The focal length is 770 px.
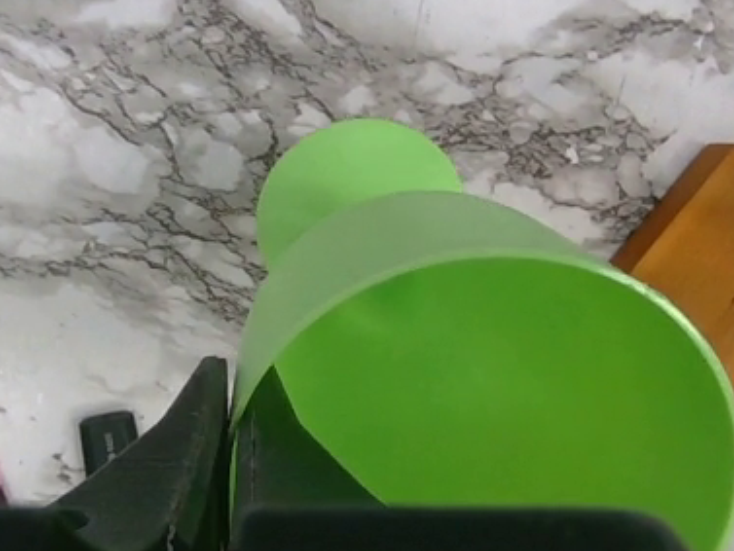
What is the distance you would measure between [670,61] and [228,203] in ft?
0.75

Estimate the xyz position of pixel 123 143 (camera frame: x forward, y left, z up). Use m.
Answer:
(0.310, 0.102, 0.056)

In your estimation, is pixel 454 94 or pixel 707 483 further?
pixel 454 94

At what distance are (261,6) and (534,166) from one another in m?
0.15

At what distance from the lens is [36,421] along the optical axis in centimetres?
31.6

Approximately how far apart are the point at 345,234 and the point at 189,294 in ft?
0.68

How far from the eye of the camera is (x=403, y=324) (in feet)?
0.65

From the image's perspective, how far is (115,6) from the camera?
0.986ft

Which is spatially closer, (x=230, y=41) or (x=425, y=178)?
(x=425, y=178)

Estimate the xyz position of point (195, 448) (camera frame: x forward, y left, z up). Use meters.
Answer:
(0.096, 0.022, -0.022)

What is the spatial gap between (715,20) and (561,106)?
0.306 ft

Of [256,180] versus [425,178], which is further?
[256,180]

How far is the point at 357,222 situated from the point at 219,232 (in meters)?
0.20

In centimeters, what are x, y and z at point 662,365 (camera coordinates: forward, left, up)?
(14.0, -5.1, -1.6)

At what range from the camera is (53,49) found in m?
0.29

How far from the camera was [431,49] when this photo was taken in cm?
34.9

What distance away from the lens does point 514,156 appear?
37.2 centimetres

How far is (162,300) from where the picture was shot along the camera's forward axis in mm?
326

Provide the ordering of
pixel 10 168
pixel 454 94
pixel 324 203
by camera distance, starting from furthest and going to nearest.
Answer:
pixel 454 94, pixel 10 168, pixel 324 203

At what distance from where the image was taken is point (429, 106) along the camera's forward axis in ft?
1.16

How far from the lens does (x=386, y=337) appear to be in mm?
196

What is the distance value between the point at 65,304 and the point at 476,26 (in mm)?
221

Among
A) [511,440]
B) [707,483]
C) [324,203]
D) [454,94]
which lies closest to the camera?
[707,483]
